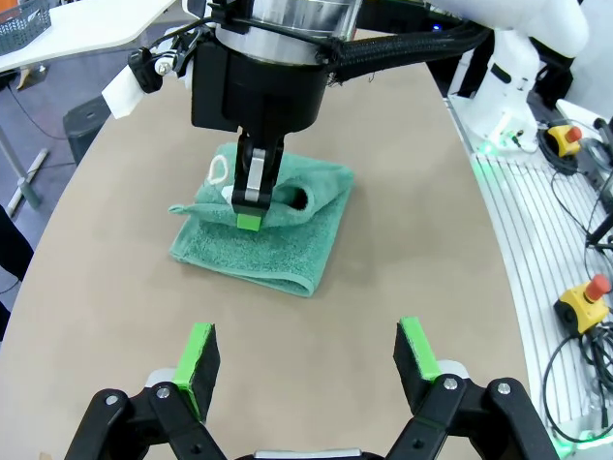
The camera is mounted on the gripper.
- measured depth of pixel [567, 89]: 218.8cm
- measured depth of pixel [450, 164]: 49.6cm
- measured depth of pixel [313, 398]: 29.2cm
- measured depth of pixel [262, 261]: 36.8cm
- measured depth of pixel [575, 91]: 215.3cm
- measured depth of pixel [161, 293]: 34.1cm
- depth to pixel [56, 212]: 38.9cm
